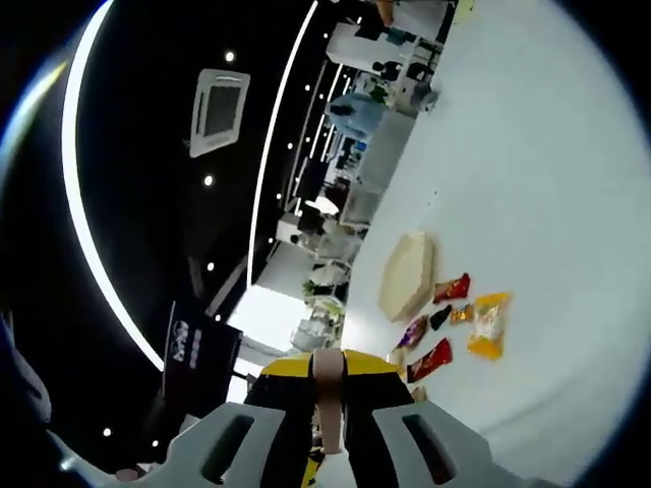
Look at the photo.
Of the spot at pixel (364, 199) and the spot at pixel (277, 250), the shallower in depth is the spot at pixel (364, 199).
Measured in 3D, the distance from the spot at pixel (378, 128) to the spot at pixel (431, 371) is 45 inches.
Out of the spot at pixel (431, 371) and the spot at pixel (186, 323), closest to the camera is the spot at pixel (431, 371).
